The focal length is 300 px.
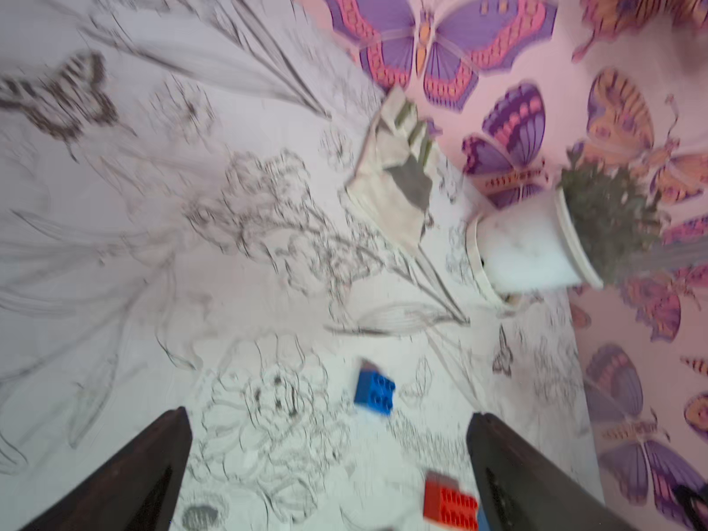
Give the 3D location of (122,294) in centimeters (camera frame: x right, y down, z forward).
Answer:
(-15.4, 1.8, 18.7)

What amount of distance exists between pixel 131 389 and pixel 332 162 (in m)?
0.286

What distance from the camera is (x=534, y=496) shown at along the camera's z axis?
0.236 ft

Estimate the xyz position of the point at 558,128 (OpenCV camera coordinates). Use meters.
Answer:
(0.339, -0.214, 0.521)

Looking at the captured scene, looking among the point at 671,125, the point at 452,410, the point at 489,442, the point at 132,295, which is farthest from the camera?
the point at 671,125

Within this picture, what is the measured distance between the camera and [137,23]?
0.791 feet

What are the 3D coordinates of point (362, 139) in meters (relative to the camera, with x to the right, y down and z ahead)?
(0.010, -0.164, 0.413)

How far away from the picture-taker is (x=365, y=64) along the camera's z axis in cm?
46.6

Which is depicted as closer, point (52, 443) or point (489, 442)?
point (489, 442)

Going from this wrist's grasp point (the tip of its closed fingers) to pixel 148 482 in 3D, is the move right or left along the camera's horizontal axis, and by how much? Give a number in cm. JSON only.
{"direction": "left", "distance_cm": 4.5}

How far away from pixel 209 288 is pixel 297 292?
8.0 cm

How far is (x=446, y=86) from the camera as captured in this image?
0.482 m

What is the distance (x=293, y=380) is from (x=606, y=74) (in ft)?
1.895

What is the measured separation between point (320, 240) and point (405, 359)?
0.538 feet

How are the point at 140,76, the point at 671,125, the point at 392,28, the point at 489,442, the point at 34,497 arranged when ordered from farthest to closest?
1. the point at 671,125
2. the point at 392,28
3. the point at 140,76
4. the point at 34,497
5. the point at 489,442

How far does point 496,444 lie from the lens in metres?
0.086

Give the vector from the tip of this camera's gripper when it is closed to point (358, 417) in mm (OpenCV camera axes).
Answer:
(11, 87, 192)

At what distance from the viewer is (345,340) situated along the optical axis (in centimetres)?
30.1

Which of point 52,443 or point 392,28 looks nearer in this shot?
point 52,443

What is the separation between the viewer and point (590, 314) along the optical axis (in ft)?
2.718

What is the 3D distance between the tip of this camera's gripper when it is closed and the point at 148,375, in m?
0.157

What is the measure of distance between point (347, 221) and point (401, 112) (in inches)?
9.41

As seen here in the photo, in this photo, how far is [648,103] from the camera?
48.1 cm

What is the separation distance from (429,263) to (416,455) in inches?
8.91

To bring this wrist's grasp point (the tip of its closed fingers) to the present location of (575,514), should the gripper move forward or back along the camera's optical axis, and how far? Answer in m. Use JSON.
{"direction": "back", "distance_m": 0.035}

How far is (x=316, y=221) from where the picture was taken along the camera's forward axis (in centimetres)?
31.6

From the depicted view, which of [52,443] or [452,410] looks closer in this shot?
[52,443]
